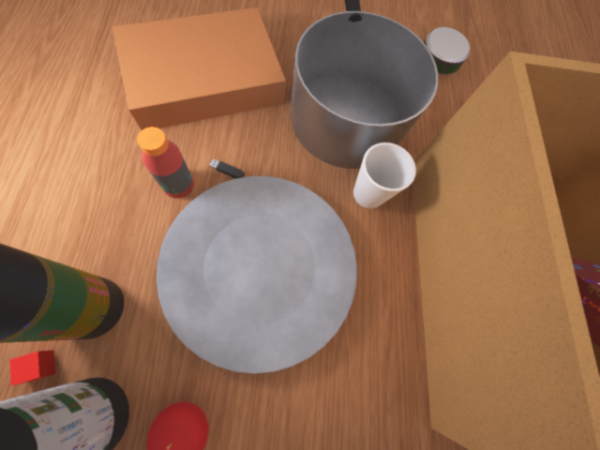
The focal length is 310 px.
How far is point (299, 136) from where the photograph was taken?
0.498 metres

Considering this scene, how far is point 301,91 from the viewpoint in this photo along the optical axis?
1.360ft

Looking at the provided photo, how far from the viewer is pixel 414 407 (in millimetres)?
397

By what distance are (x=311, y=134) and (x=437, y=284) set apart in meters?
0.272

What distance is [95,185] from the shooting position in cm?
44.8

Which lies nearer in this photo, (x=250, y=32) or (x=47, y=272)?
(x=47, y=272)

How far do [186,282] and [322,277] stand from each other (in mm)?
183

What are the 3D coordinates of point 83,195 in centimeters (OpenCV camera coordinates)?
(-30.7, -4.2, 44.1)

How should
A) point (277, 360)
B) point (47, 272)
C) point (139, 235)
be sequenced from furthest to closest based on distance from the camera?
point (139, 235) → point (277, 360) → point (47, 272)

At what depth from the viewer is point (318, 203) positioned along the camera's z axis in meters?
0.456

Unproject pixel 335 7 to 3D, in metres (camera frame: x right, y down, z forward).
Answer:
(0.070, -0.431, 0.617)

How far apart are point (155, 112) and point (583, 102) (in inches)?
21.36

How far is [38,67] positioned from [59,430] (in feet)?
1.778

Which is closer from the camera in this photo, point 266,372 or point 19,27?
point 266,372

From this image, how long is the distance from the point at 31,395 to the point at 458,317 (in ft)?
1.387

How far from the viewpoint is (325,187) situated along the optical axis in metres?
0.486

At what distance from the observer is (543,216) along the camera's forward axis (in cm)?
25.5

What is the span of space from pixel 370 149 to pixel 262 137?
0.183 m

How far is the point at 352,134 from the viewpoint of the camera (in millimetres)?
414

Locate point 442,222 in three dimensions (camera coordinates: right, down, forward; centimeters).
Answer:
(18.7, -0.3, 40.6)

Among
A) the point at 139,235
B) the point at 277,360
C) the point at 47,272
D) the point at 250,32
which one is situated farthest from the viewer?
the point at 250,32

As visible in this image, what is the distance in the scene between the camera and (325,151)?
472 millimetres
